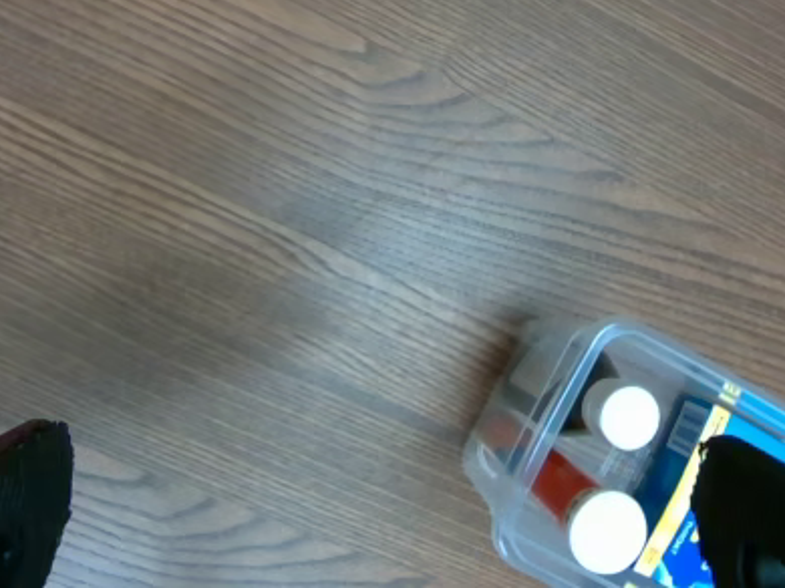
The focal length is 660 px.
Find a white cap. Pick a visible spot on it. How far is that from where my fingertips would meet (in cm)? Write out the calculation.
Where the fingertips would meet: pixel (376, 459), depth ≈ 9.5 cm
White cap: pixel (608, 520), depth ≈ 27.3 cm
Ahead = object depth − fingertip depth = 27.3 − 9.5 = 17.8 cm
Right of the fingertips ≈ 9.6 cm
Down from the fingertips ≈ 8.9 cm
Distance = √(ahead² + right² + down²) = √(17.8² + 9.6² + 8.9²) = 22.1 cm
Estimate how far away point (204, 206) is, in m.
0.38
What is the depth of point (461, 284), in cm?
40.6
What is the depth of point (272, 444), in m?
0.39
